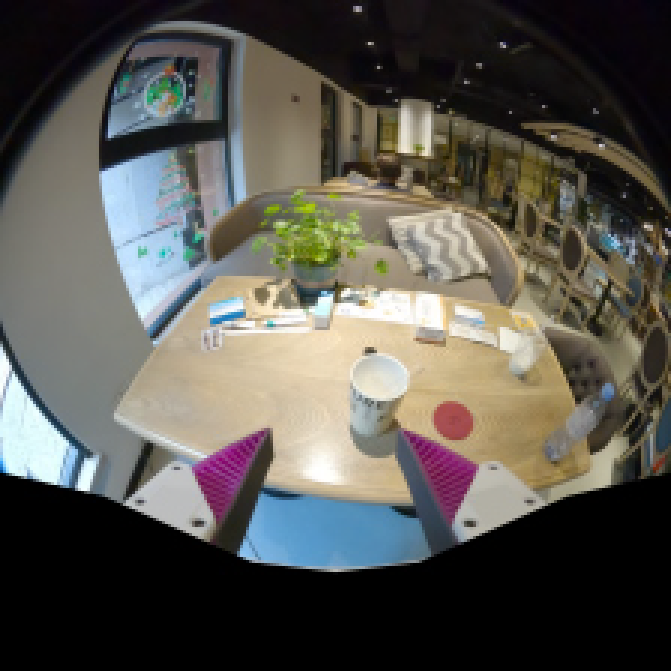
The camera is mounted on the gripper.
Along the viewing direction, how far away is the surface at (280, 313), in cm?
70.1 centimeters
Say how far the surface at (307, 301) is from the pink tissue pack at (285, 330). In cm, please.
I can't tell, because I don't see any pink tissue pack.
Give a pixel on a plant, and its distance along the optical axis in cm.
(310, 235), 64.9 centimeters
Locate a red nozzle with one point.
This image doesn't seem to have a red nozzle in it.
Find the grey sofa. Give the pixel, then the depth in cm.
(504, 268), 119.5 centimeters
Between the pale wooden table at (211, 384) and the surface at (316, 142), which is nearer the lens?
the pale wooden table at (211, 384)
Not the pixel distance, the real one: how far is the surface at (525, 232) from the surface at (325, 328), in cm?
311.0 centimeters
